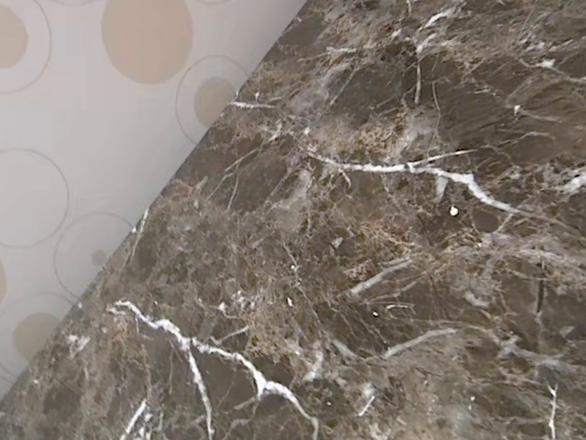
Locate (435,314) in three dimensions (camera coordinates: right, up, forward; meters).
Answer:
(0.075, -0.048, 0.323)

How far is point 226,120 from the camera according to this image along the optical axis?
24.82 inches

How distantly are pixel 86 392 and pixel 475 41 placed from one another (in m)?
0.41

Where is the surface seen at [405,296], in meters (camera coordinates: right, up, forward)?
(0.062, -0.041, 0.342)

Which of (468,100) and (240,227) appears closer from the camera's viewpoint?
(468,100)

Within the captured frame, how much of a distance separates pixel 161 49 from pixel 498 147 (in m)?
0.43

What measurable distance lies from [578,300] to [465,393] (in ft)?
0.21

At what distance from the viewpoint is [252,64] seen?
730 mm

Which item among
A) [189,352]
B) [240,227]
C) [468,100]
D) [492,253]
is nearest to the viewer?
[492,253]

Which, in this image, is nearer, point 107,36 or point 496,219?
point 496,219

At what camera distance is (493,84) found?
0.40 meters

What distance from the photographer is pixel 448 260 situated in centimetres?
33.9

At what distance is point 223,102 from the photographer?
72.4 centimetres

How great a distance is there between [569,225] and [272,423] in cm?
19.1

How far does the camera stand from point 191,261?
20.28 inches

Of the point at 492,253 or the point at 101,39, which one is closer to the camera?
the point at 492,253

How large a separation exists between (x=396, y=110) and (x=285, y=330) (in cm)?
17.4

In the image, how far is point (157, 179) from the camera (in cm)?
70.6

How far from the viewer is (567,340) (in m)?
0.27

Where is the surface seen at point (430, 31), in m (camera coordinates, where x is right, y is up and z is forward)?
(0.105, 0.137, 0.479)

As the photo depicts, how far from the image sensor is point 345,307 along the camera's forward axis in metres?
0.37

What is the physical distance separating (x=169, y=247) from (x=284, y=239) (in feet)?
0.51

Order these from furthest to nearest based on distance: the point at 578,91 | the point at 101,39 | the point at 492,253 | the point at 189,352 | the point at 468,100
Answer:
the point at 101,39
the point at 189,352
the point at 468,100
the point at 578,91
the point at 492,253
